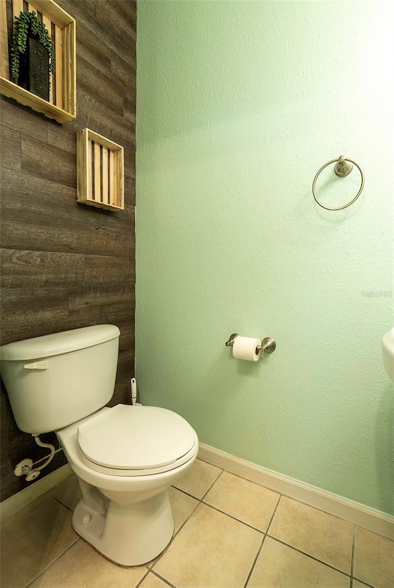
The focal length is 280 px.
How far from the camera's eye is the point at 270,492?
1284 millimetres

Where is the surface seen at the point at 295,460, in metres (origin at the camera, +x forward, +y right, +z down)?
(1.23, 0.43, 0.73)

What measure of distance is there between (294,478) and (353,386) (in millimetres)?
513

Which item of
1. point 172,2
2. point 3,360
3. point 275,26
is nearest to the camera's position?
point 3,360

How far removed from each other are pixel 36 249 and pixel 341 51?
54.0 inches

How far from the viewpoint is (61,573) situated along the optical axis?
0.92 meters

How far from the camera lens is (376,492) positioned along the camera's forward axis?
1.08 meters

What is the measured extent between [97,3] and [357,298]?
1.74 metres

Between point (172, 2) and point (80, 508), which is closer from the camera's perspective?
point (80, 508)

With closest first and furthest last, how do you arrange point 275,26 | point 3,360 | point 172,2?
point 3,360
point 275,26
point 172,2

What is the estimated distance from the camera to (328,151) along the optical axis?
3.53ft

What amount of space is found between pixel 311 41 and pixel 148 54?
862 mm

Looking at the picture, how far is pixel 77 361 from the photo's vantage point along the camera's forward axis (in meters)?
1.06

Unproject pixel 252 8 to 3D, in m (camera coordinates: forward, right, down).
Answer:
(1.17, 0.23, -1.20)

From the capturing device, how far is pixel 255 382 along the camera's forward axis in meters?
1.29

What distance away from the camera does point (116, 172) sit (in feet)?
4.57

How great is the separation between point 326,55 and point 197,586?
1.91 m

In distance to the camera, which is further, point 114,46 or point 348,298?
point 114,46

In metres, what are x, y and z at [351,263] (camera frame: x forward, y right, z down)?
(1.06, 0.59, -0.12)

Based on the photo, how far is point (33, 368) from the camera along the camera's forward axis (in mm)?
939

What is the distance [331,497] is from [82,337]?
1.21m

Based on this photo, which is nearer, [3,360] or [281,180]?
[3,360]

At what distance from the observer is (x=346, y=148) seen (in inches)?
41.1
